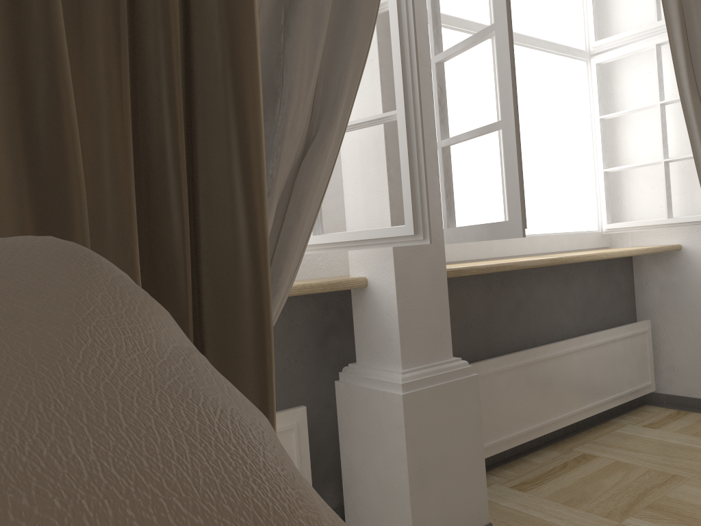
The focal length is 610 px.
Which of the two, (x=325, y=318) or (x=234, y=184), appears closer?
(x=234, y=184)

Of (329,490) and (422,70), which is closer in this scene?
(422,70)

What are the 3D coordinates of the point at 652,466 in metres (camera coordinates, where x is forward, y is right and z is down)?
(2.25, 1.12, 0.76)

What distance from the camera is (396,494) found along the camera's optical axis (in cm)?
162

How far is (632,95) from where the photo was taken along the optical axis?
10.0ft

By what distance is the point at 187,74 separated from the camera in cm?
90

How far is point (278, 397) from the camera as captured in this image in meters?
1.83

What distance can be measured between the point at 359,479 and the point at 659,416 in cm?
181

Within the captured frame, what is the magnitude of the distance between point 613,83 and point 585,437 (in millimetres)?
1784

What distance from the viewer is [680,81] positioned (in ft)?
6.48

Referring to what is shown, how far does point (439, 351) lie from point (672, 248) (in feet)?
5.65

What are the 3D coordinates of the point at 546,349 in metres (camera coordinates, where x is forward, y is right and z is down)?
(2.46, 0.79, 0.35)

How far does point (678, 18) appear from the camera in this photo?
1914mm

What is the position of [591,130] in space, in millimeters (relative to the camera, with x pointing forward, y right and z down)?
(3141, 1245, -685)

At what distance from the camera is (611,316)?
9.74 ft

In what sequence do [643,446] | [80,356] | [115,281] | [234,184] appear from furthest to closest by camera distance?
[643,446] → [234,184] → [115,281] → [80,356]

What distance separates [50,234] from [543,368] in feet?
6.99

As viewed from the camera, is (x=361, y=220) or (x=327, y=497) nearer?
(x=361, y=220)

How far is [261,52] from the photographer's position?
41.8 inches

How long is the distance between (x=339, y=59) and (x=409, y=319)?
78 cm

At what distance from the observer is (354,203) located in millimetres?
1758

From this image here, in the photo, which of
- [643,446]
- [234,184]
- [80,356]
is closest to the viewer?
[80,356]

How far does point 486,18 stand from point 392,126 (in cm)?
135
